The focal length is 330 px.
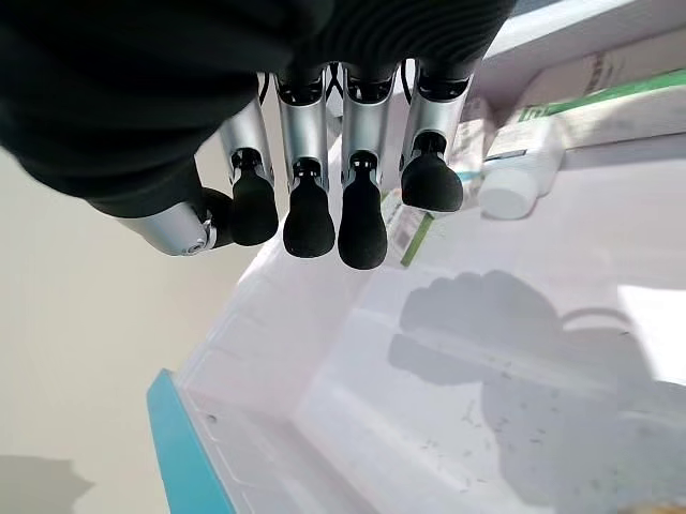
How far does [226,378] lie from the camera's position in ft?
0.81

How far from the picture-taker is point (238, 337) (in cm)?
25.8

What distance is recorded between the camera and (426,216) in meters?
0.29

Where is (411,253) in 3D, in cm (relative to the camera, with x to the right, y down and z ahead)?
(6.1, -0.4, 27.7)

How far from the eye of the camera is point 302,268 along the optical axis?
0.28 metres

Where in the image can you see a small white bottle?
(520,172)

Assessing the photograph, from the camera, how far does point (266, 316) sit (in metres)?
0.27

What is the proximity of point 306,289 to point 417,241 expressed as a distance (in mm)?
103

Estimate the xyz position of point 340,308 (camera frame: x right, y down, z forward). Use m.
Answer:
(0.001, 0.044, 0.285)

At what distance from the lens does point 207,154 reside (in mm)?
484

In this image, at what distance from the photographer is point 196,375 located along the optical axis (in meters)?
0.24

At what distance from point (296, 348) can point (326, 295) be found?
0.167 feet

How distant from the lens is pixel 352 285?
0.29m
